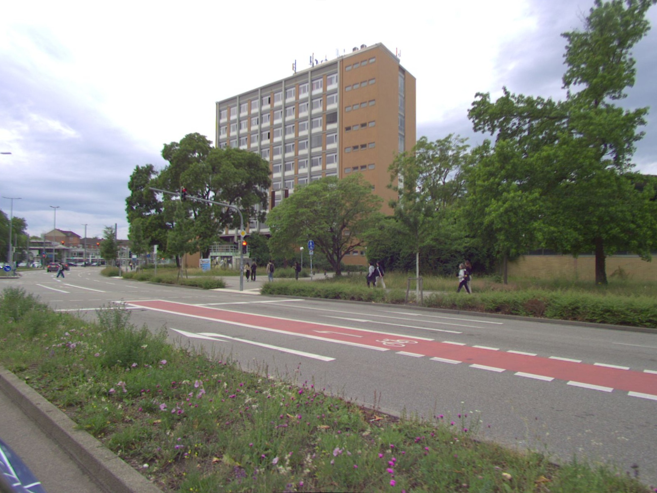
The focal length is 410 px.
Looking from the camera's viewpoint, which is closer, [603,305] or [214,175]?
[603,305]

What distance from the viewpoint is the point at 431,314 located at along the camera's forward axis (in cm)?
1477

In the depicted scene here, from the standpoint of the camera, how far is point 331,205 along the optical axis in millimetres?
29074

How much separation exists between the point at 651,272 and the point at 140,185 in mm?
59319

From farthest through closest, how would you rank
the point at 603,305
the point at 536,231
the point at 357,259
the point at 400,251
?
the point at 357,259, the point at 400,251, the point at 536,231, the point at 603,305

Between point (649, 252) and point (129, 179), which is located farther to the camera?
point (129, 179)

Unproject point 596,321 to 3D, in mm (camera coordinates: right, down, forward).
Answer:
(8187, 2242, 12625)

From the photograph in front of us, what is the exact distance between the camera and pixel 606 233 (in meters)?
20.1

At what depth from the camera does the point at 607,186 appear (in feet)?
67.4

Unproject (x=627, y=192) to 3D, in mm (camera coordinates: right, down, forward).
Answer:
(16068, -2828, 22265)

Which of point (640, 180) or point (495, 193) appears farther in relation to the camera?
point (640, 180)

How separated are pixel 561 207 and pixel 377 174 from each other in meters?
48.8

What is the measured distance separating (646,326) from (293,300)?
13.5 m

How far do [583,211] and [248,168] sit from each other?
4683cm

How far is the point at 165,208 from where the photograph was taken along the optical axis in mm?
54586

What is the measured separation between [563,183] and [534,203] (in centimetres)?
874

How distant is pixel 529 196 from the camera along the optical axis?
23.1 meters

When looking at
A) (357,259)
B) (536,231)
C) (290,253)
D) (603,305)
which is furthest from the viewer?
(357,259)

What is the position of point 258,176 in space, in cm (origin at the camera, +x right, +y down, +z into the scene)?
(-1007, -979, 5883)

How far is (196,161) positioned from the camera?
215 feet

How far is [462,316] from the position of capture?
14.1m

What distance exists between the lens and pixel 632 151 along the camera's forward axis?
20776 mm

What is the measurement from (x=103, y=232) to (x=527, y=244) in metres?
55.6
